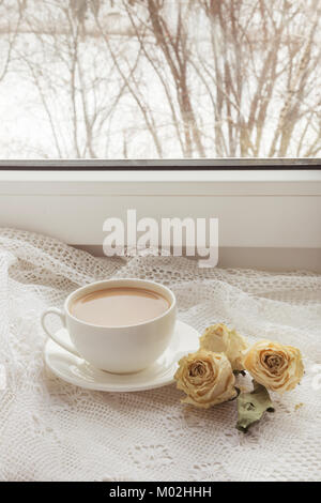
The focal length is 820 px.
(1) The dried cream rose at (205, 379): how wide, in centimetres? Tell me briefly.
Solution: That'd be about 5.2 cm.
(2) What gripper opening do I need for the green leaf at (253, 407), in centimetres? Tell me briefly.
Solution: It measures about 3.4 cm.
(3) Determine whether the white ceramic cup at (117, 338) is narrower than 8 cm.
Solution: no
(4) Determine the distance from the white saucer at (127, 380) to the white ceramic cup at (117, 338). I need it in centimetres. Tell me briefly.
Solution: They're about 5.3 cm apart.
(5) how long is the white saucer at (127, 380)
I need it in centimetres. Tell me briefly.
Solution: 13.8 cm.
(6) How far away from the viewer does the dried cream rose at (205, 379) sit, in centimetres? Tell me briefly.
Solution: Roughly 73.4 cm from the viewpoint.
